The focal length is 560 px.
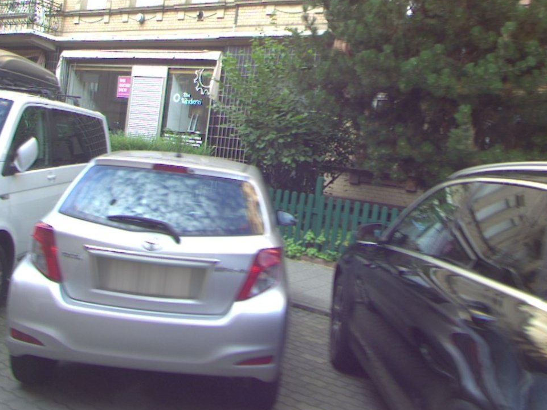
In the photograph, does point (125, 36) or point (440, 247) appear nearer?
point (440, 247)

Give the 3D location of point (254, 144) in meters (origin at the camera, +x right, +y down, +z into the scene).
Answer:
(-0.33, -1.03, 9.92)

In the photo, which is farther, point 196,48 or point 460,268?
point 196,48

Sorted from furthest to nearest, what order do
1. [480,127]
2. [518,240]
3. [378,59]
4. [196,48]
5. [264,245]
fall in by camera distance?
[196,48], [480,127], [378,59], [264,245], [518,240]

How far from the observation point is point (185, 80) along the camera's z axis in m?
15.5

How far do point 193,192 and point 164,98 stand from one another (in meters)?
12.2

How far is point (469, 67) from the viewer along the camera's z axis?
23.2 ft

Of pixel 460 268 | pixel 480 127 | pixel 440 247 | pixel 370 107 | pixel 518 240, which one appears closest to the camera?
pixel 518 240

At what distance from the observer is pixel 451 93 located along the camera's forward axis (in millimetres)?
7390

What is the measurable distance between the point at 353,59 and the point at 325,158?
1874 mm

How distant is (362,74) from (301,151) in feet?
5.91

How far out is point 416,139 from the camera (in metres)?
7.97

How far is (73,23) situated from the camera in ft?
56.3

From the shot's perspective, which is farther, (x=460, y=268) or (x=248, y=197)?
(x=248, y=197)

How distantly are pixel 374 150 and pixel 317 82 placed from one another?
175 centimetres

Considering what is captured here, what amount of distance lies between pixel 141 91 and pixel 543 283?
47.3 feet

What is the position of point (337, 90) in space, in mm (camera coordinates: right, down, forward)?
(999, -1737, 8761)

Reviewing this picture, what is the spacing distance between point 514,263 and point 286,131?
7384mm

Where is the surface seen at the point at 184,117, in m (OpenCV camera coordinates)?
(-2.50, -2.39, 15.72)

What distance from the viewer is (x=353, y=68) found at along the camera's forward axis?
8.51 meters

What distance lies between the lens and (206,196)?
352 cm

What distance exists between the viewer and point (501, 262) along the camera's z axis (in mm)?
2499

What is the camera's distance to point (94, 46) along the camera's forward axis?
54.6 feet
